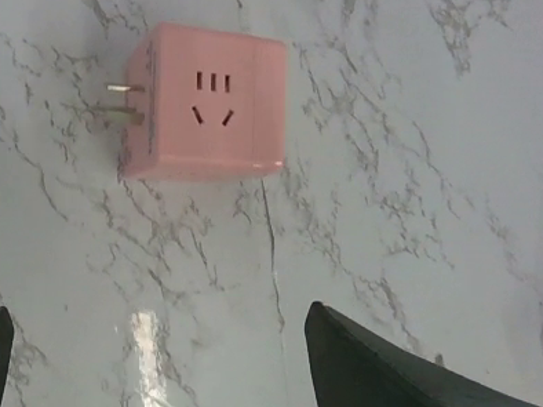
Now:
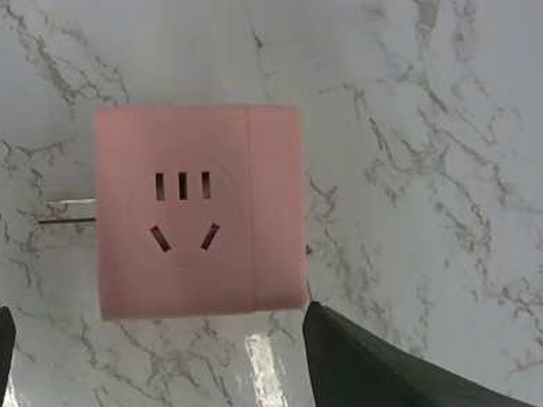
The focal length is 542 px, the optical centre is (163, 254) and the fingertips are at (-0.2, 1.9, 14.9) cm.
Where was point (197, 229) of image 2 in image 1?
[220, 112]
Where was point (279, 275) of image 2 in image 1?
[267, 148]
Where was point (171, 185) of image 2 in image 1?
[206, 80]
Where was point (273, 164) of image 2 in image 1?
[268, 77]
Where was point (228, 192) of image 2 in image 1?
[240, 91]
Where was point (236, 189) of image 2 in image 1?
[245, 90]
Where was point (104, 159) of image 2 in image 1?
[165, 57]
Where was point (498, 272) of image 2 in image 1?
[381, 186]
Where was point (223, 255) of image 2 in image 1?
[235, 131]
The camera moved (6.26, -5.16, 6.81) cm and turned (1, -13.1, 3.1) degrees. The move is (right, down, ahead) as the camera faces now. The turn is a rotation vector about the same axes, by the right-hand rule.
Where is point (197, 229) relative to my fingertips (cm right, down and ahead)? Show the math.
In image 1: (220, 112)
Lens distortion: small
Corrected for the turn = (220, 112) rotated by (-1, 13.1, -3.1) degrees = (342, 109)
Parallax in x = 342 - 197 = 145 px
Pixels from centre = 342 - 163 = 179 px
Depth = (focal length × move right - pixels from centre × move ahead) / parallax = (542 × 6.26 - 179 × 6.81) / 145 = (3392.92 - 1218.99) / 145 = 2173.93 / 145 = 15.0 cm
Right of the camera = (x - centre x) × depth / focal length = (197 - 163) × 15.0 / 542 = 0.9 cm
Down from the camera = (y - centre y) × depth / focal length = (229 - 254) × 15.0 / 542 = -0.7 cm
From the fingertips = (right, down, depth) - fingertips = (0.9, -0.7, 15.0) - (-0.2, 1.9, 14.9) = (1.1, -2.6, 0.1) cm
Between the fingers? no
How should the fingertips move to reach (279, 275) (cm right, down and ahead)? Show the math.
In image 1: (267, 148)
Lens distortion: small
Corrected for the turn = (267, 148) rotated by (-1, 13.1, -3.1) degrees = (397, 141)
Parallax in y = 141 - 275 = -134 px
Pixels from centre = 141 - 254 = -113 px
Depth = (focal length × move down - pixels from centre × move ahead) / parallax = (542 × (-5.16) - (-113) × 6.81) / (-134) = (-2796.72 - (-769.53)) / (-134) = -2027.19 / (-134) = 15.1 cm
Right of the camera = (x - centre x) × depth / focal length = (279 - 163) × 15.1 / 542 = 3.2 cm
Down from the camera = (y - centre y) × depth / focal length = (275 - 254) × 15.1 / 542 = 0.6 cm
From the fingertips = (right, down, depth) - fingertips = (3.2, 0.6, 15.1) - (-0.2, 1.9, 14.9) = (3.4, -1.3, 0.2) cm
Between the fingers? maybe
